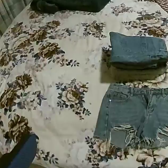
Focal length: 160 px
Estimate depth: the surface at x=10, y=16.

The camera is 1.787 meters from the surface at x=10, y=16.

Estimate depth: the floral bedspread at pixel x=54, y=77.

The camera is 1.075 meters from the floral bedspread at pixel x=54, y=77.

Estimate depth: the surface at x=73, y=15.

The camera is 1.490 meters from the surface at x=73, y=15.

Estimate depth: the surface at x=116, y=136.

The camera is 0.804 meters from the surface at x=116, y=136.

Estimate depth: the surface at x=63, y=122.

The camera is 0.889 meters from the surface at x=63, y=122.

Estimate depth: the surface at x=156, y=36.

The camera is 1.148 meters from the surface at x=156, y=36.

